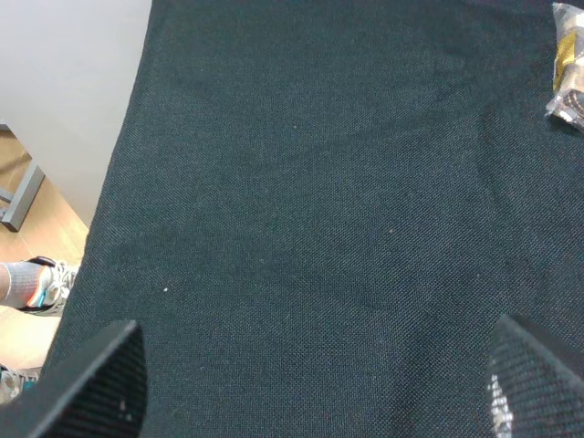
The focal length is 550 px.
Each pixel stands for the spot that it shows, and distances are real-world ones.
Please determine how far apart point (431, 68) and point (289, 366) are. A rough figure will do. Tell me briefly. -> As the crow flies, point (431, 68) to point (289, 366) is 29 cm.
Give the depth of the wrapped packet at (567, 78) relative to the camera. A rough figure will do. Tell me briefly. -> The depth at the wrapped packet at (567, 78) is 45 cm.
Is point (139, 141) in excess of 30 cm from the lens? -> Yep
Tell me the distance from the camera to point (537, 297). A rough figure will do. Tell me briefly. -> Point (537, 297) is at a depth of 37 cm.
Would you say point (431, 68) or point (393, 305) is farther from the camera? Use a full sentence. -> From the camera's viewpoint, the farther of point (431, 68) and point (393, 305) is point (431, 68).
